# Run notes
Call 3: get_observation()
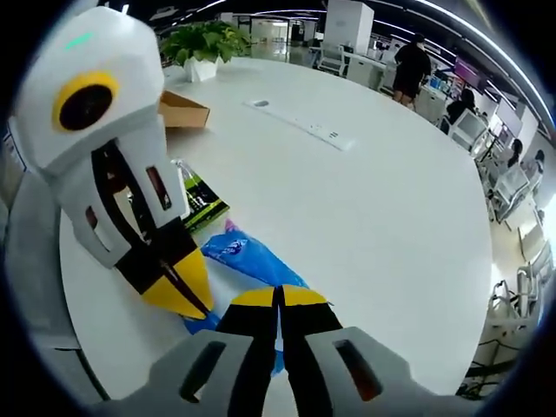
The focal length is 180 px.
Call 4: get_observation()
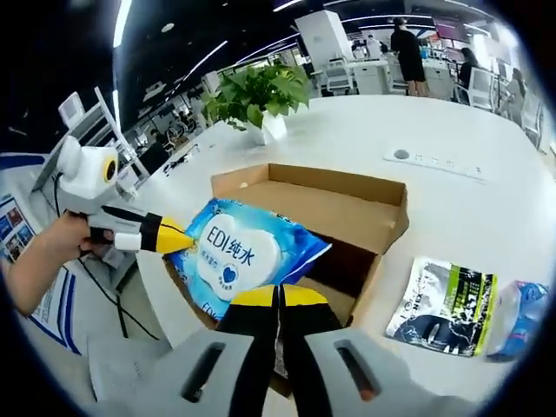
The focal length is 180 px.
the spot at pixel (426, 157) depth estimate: 0.31 m.
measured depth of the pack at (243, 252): 0.15 m.
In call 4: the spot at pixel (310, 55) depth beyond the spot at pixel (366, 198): 3.64 m.
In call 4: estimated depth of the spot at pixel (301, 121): 0.72 m.
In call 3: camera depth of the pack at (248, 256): 0.14 m.
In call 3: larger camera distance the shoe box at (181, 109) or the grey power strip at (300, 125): The grey power strip.
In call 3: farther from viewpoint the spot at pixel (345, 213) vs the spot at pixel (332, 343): The spot at pixel (345, 213).
